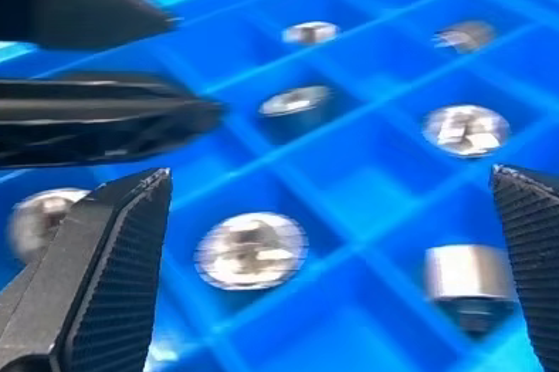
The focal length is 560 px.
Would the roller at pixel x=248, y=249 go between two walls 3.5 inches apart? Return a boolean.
true

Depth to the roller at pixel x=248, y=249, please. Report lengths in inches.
approx. 7.7 inches

